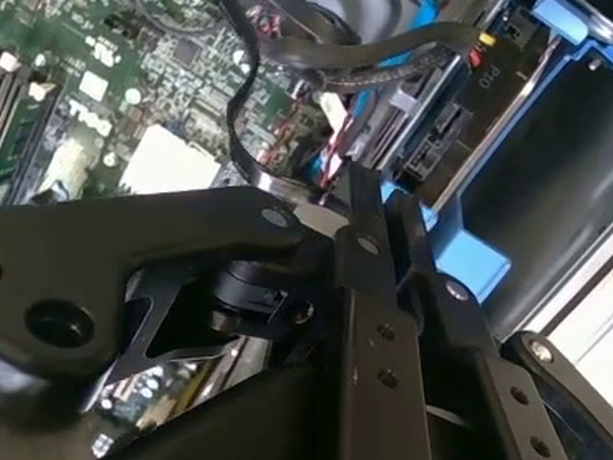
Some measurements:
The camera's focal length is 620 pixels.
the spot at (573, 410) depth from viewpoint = 10 centimetres
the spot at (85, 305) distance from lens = 8 centimetres
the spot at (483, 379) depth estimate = 9 centimetres
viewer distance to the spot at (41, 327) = 7 centimetres
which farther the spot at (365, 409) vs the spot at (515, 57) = the spot at (515, 57)
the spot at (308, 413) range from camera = 8 centimetres
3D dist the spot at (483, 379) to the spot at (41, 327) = 6 centimetres
